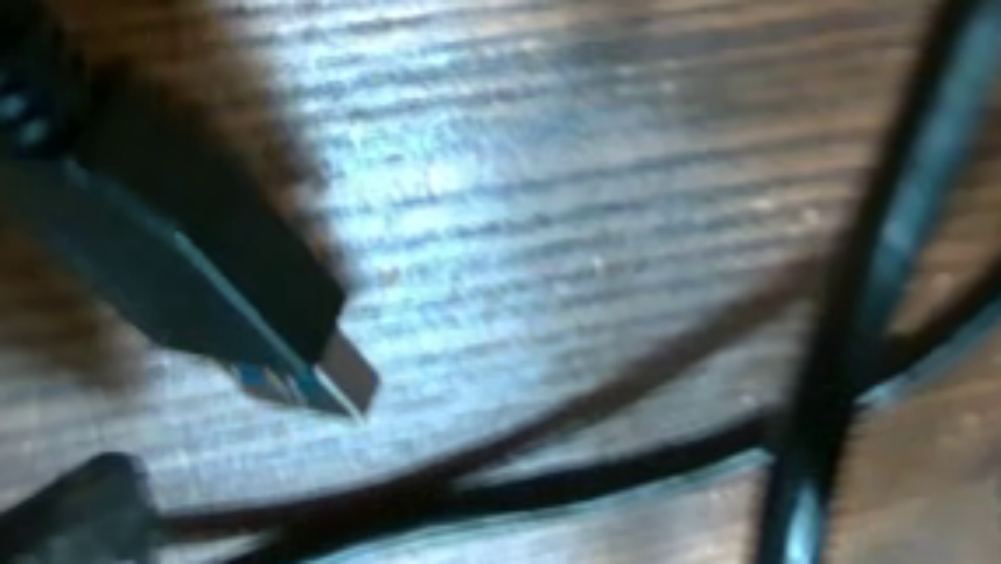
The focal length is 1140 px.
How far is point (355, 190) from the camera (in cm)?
9.8
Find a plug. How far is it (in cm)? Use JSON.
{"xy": [117, 176], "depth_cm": 7.8}
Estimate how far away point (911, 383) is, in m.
0.133
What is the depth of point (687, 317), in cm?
11.7
